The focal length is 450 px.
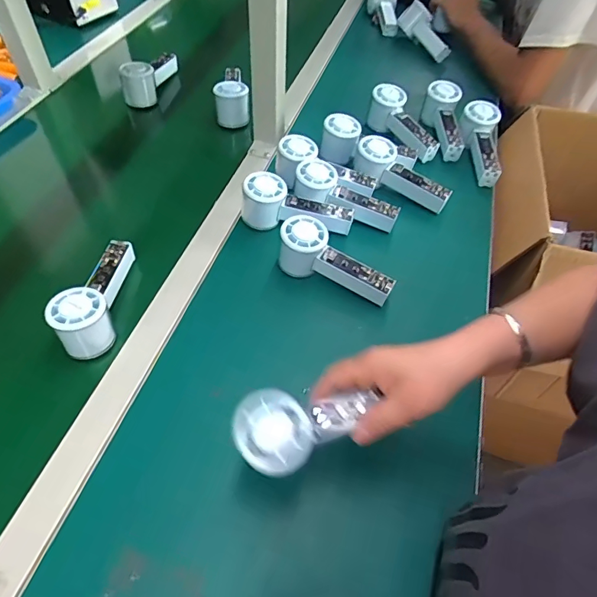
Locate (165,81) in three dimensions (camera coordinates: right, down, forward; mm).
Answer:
(-263, -428, 883)

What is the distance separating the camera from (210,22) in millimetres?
1654

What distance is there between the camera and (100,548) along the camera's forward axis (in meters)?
0.371

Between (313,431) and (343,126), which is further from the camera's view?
(343,126)

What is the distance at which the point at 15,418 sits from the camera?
0.510 metres

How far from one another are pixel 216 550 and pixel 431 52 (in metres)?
1.072

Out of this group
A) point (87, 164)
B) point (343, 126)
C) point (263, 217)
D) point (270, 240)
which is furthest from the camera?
point (87, 164)

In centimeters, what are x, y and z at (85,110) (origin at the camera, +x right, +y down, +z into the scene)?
(-54.4, -47.9, 114.3)

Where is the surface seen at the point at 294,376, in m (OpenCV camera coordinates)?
(-0.005, 0.091, 0.522)

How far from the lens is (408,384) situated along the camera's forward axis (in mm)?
367

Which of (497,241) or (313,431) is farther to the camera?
(497,241)

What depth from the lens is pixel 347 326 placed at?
55.8 cm

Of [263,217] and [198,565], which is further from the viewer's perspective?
[263,217]

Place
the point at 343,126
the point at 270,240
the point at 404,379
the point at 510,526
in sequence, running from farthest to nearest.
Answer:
the point at 343,126 > the point at 270,240 > the point at 404,379 > the point at 510,526

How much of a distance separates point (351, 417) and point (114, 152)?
3.875 feet

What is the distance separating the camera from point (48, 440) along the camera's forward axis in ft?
1.707

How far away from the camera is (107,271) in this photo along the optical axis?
530mm

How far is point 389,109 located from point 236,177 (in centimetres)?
30.4

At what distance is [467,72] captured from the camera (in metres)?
0.996

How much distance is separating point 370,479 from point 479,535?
14.6cm

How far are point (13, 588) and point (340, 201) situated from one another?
1.767 ft

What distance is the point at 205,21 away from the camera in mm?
1652

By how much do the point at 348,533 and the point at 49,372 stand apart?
386 millimetres
